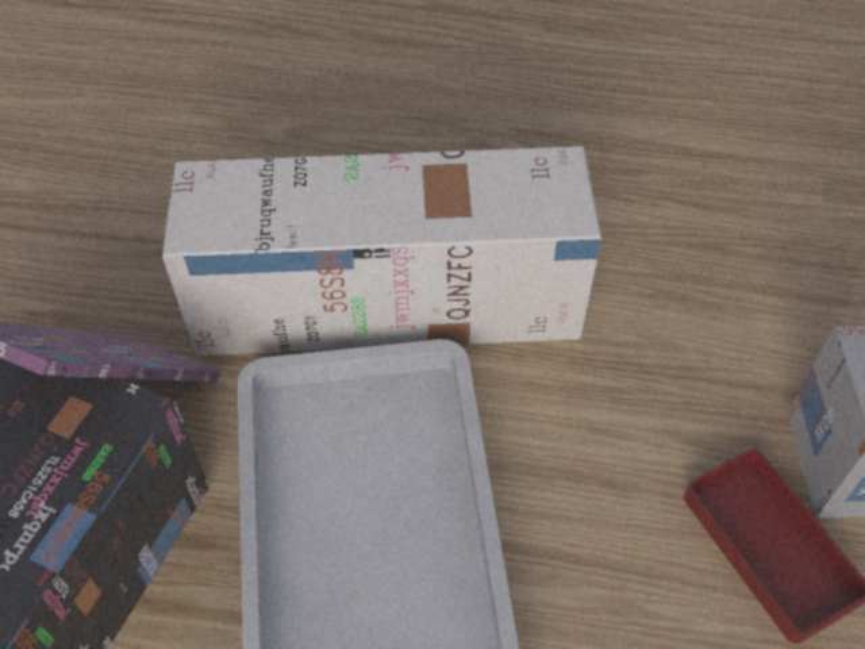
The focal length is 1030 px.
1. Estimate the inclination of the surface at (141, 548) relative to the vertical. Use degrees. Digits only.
0
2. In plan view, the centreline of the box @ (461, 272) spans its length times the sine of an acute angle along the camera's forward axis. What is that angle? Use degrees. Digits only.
3
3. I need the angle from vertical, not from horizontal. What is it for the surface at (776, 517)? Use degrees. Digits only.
90
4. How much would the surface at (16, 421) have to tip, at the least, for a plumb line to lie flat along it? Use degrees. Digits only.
90
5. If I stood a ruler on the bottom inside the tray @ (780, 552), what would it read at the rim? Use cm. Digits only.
0.8
